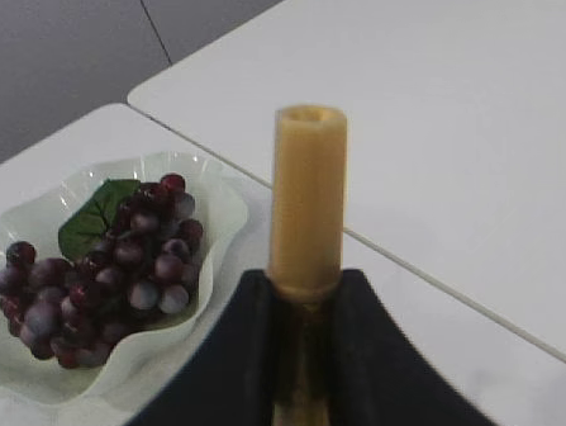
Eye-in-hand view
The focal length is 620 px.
How far does the camera sit from pixel (x=422, y=90)? A rough figure will do.
54 cm

Find the distance between pixel (x=518, y=195) and the camera. A rough figure will do.
41 cm

Figure out whether pixel (x=144, y=320) or pixel (x=555, y=422) is nearer the camera.
Pixel (x=555, y=422)

Is pixel (x=106, y=164) nearer the camera than pixel (x=261, y=320), or is it the reverse?
Pixel (x=261, y=320)

Please estimate how far pixel (x=518, y=195) lies from pixel (x=309, y=133). A rough figure will do.
34 cm

Check whether the distance from the camera to pixel (x=309, y=133) exceeds 6 cm. Return a boolean.
True

